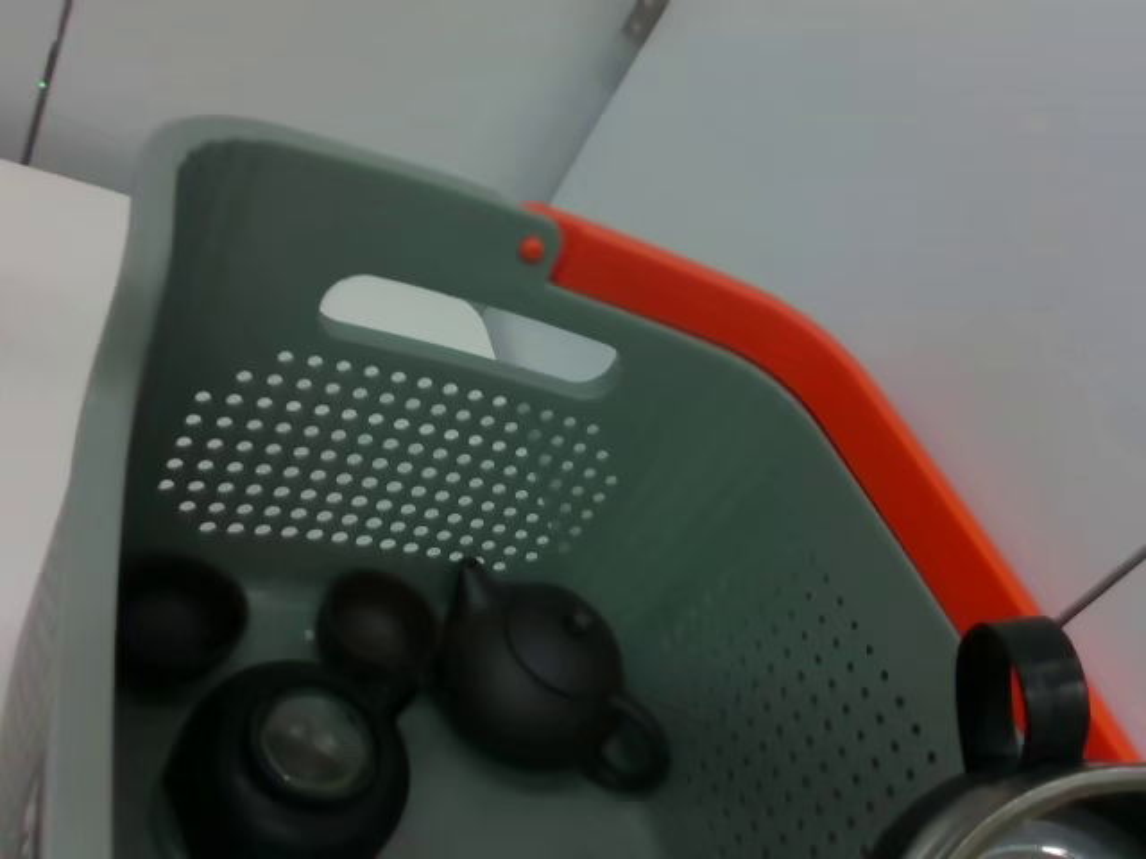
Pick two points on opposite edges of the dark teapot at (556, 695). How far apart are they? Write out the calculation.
Real span ≈ 6.5 cm
Edge pixels: (537, 767), (581, 601)
Span in pixels = √((581 − 537)² + (767 − 601)²) = 172 px
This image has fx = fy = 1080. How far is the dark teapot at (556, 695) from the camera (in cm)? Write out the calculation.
Distance from the camera = focal length × real span / span in pixels = 1080 × 6.5 / 172 = 40.8 cm
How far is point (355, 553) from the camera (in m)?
0.42
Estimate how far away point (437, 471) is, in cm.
40.3
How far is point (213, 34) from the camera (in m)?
0.53
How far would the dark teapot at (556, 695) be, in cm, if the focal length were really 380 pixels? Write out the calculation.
Distance from the camera = focal length × real span / span in pixels = 380 × 6.5 / 172 = 14.4 cm
